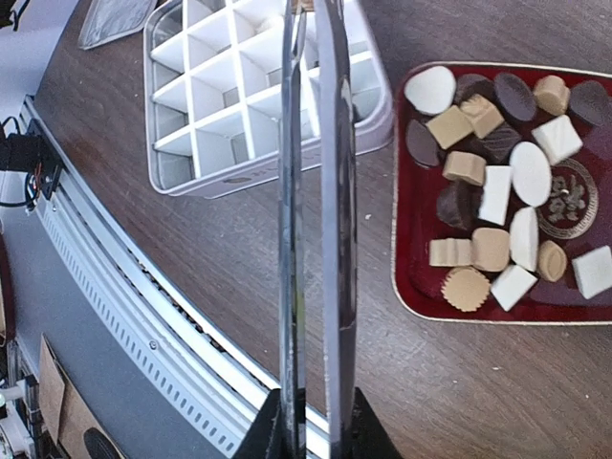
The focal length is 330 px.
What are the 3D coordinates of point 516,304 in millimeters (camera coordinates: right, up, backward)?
(138, -52, -183)

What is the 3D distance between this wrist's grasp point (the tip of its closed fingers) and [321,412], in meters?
0.180

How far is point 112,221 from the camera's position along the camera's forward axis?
32.9cm

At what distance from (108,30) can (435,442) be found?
0.611 meters

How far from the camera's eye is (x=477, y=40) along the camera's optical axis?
0.190 meters

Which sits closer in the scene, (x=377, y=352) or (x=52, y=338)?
(x=377, y=352)

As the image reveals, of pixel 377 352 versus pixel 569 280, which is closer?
pixel 569 280

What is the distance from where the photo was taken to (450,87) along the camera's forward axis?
7.13 inches

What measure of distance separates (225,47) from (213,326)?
252 mm

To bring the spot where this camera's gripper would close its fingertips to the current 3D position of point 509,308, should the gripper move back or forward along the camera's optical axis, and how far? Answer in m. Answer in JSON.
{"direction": "forward", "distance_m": 0.073}

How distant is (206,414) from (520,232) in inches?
12.65

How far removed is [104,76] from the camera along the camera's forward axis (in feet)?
1.126

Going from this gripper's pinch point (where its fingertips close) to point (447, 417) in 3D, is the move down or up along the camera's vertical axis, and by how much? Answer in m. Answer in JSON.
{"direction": "down", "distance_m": 0.091}

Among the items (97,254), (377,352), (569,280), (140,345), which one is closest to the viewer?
(569,280)

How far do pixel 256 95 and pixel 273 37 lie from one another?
4.6 centimetres

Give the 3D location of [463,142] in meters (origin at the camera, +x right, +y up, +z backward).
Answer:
(0.098, 0.054, -0.187)

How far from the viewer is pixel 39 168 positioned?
1.274ft

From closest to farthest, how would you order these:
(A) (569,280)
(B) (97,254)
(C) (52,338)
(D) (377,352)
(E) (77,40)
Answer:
(A) (569,280) → (D) (377,352) → (B) (97,254) → (E) (77,40) → (C) (52,338)

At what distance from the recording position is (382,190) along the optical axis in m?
0.221

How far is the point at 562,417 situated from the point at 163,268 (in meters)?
0.380

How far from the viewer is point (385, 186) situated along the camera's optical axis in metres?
0.220

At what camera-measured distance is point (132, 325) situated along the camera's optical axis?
12.49 inches

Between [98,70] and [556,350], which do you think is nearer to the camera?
[556,350]

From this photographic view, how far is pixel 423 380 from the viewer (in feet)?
0.694

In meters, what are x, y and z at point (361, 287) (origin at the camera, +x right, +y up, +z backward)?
(0.037, -0.043, -0.228)

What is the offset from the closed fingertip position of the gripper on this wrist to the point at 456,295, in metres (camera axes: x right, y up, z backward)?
(0.088, 0.012, -0.091)

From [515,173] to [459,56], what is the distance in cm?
9.6
